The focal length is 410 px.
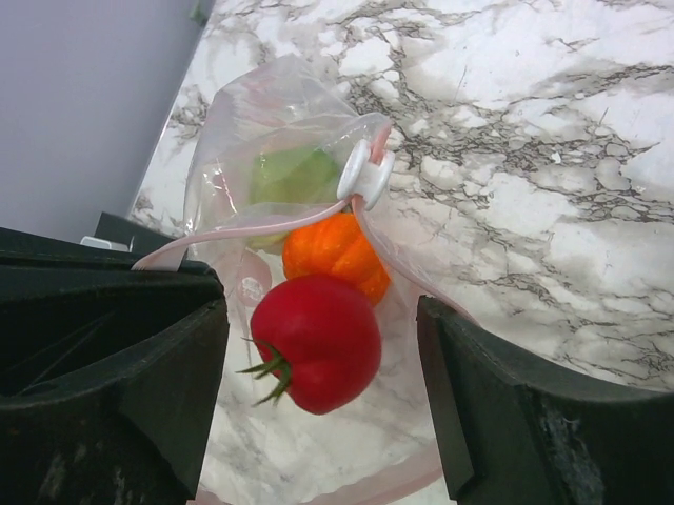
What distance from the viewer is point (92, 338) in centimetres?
11.9

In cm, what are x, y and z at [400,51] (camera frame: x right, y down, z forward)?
(5.5, -18.7, 37.4)

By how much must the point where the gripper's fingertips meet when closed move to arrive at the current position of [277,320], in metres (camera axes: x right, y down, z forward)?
(-0.028, 0.015, 0.072)

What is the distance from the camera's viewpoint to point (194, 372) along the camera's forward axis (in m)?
0.114

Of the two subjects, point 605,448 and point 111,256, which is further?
point 111,256

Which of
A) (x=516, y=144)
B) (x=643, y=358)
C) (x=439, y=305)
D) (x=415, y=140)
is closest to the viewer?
(x=439, y=305)

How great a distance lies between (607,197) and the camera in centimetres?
27.1

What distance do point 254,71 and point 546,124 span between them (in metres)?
0.304

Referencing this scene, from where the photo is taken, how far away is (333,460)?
336 mm

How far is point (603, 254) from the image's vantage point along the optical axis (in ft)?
0.873

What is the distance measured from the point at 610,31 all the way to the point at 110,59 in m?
0.536

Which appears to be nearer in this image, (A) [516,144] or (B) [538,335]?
(B) [538,335]

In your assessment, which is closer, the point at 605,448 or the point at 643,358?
the point at 605,448

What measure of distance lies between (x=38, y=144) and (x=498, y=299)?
0.534 meters

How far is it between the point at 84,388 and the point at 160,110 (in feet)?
1.950

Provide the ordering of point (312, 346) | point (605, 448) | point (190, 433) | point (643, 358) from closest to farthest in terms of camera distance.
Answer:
point (605, 448) < point (190, 433) < point (312, 346) < point (643, 358)

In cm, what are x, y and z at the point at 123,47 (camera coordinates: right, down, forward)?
(-27.5, -26.4, 51.8)

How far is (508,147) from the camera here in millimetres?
309

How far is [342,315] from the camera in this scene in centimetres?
22.5

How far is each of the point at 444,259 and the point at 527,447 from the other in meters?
0.262

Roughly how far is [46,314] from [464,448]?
110 millimetres

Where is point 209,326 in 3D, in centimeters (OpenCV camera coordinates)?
(-4.1, 2.2, 12.7)

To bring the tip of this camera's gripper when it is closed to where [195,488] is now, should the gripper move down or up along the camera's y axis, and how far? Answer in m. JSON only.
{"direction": "down", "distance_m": 0.046}

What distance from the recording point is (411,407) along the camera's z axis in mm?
312

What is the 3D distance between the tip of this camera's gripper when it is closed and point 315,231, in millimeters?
130

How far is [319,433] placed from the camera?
346 mm

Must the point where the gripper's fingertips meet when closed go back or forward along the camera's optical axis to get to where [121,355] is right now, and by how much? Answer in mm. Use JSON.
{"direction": "back", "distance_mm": 53}
